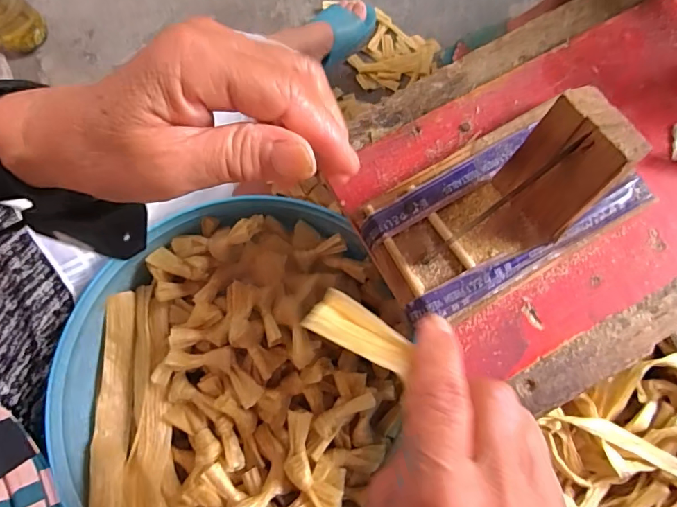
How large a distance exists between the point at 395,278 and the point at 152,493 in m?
0.243

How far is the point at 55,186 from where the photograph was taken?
20.2 cm

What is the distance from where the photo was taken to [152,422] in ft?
1.197

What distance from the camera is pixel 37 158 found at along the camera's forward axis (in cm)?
18.3

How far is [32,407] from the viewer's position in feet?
1.175

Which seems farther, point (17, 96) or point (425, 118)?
point (425, 118)

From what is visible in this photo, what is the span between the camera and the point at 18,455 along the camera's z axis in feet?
0.949

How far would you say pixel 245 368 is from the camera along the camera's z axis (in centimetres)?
36.6

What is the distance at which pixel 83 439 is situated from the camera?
0.355 metres

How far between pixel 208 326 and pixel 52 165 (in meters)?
0.206

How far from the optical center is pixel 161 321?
1.283 ft

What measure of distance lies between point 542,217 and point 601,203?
45 millimetres

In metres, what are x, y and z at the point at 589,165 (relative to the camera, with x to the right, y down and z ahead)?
(0.117, -0.041, 0.210)

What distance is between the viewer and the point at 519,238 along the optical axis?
0.849ft

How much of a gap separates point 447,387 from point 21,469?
0.931 ft

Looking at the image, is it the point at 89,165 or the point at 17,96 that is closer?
the point at 89,165

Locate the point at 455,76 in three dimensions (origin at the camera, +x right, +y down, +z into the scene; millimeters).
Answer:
(83, -126, 318)

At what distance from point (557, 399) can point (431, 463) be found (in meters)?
0.143

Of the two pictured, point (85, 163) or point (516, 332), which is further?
point (516, 332)

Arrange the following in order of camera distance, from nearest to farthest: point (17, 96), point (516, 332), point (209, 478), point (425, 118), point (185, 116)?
point (185, 116) → point (17, 96) → point (516, 332) → point (425, 118) → point (209, 478)

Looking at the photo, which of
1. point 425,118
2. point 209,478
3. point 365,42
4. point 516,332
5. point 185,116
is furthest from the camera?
point 365,42

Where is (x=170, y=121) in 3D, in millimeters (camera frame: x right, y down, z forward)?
(-63, -49, 166)

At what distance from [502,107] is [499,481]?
0.232m
